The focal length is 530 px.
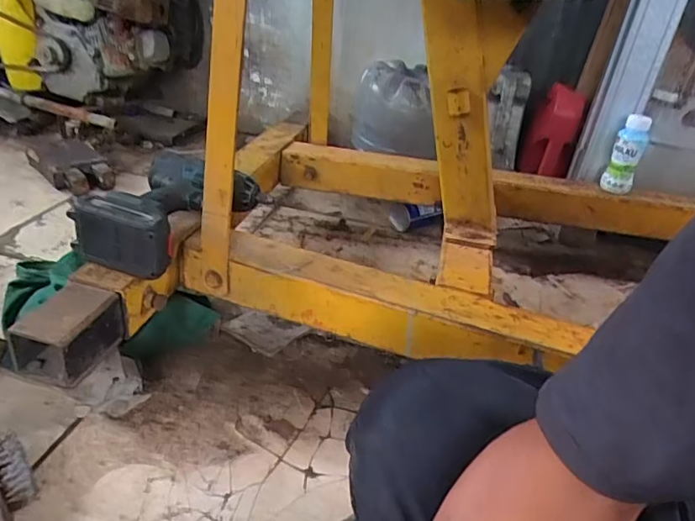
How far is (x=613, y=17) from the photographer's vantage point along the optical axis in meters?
1.098

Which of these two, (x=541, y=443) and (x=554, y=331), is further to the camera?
(x=554, y=331)

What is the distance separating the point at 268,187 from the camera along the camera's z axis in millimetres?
975

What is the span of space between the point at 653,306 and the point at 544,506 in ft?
0.455

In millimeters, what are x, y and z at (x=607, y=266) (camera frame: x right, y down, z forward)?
(530, 13, 1087)

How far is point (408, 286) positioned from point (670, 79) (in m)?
0.828

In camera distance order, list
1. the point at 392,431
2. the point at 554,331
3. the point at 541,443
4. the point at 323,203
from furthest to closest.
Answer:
the point at 323,203
the point at 554,331
the point at 392,431
the point at 541,443

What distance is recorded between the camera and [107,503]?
55.5cm

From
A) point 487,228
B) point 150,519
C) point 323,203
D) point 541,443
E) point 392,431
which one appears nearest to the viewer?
point 541,443

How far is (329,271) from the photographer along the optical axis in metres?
0.673

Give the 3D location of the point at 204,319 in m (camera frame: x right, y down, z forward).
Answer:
(-0.199, 0.083, 0.744)

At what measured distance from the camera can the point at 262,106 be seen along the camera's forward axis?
4.642ft

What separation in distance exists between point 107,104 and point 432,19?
0.925 m

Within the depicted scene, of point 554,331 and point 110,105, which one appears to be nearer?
point 554,331

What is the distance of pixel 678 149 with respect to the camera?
3.422 ft

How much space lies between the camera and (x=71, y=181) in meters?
1.082

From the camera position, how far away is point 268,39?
1.220 metres

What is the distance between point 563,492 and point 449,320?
0.995ft

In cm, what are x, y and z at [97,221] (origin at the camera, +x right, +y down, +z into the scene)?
(-27.5, -4.3, 58.8)

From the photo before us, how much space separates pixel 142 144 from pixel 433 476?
1.193 meters

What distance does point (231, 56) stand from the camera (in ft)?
1.970

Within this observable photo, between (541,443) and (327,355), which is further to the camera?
(327,355)

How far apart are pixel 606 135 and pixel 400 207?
41.1cm
